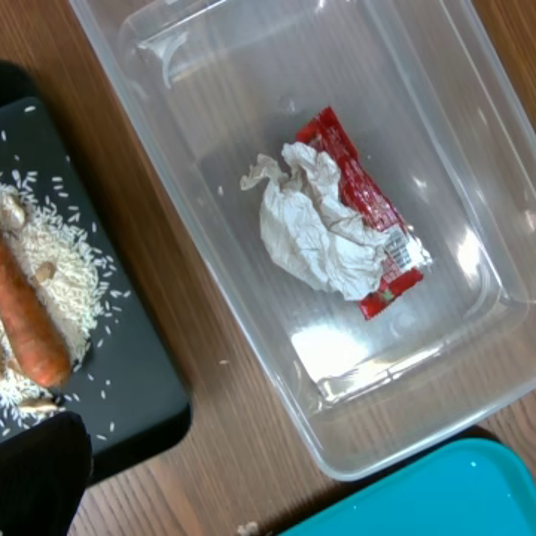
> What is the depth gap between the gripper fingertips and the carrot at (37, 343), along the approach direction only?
19.0cm
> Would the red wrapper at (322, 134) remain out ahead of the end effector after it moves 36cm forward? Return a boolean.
false
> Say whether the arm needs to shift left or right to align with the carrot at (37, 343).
left
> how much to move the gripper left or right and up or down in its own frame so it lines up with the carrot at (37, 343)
left by 18.6cm, then down by 11.0cm
